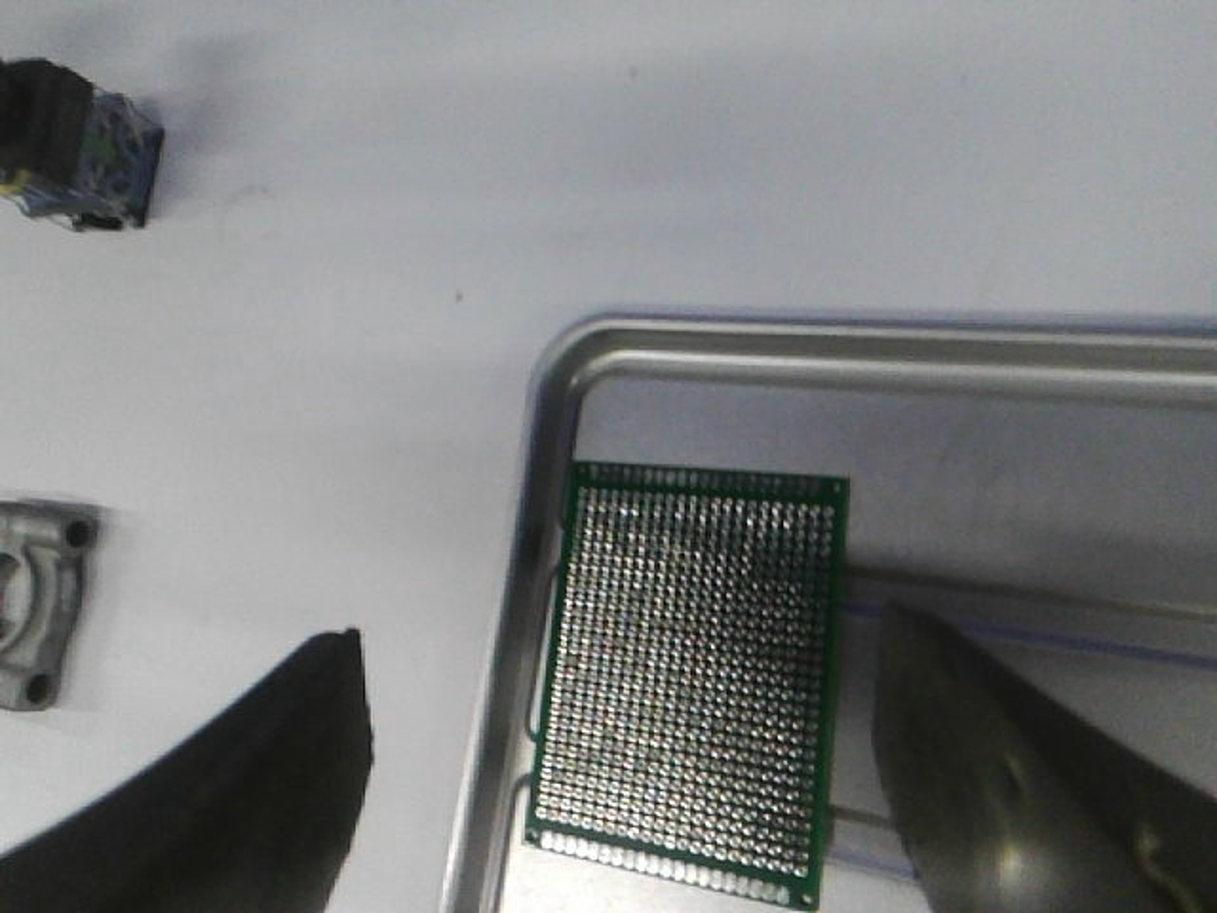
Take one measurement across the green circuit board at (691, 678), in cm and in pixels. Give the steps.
True size ≈ 5.7 cm
Edges: (548, 661), (831, 695)
Size in pixels = √((831 − 548)² + (695 − 661)²) = 285 px
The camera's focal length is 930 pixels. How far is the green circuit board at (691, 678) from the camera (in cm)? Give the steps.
Depth = focal length × true size ÷ size in pixels = 930 × 5.7 ÷ 285 = 18.6 cm
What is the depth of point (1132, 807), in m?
0.072
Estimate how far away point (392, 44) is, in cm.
24.9
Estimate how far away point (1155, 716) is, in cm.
15.4
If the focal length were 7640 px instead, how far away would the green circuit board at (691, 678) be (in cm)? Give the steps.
Depth = focal length × true size ÷ size in pixels = 7640 × 5.7 ÷ 285 = 152.8 cm
